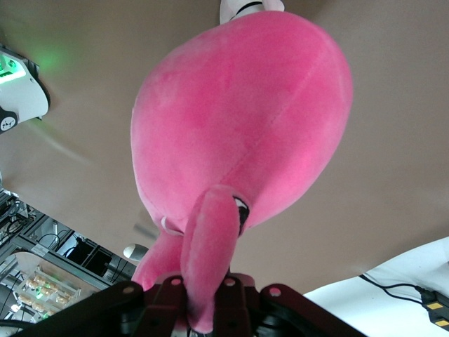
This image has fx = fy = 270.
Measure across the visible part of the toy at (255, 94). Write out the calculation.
Physical size ≈ 16.8 cm
Endpoints: (160, 231), (307, 20)
Size in pixels = √((307 - 160)² + (231 - 20)²) = 257 px
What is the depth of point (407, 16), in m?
0.363
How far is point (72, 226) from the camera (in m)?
1.162
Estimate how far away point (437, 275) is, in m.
0.694
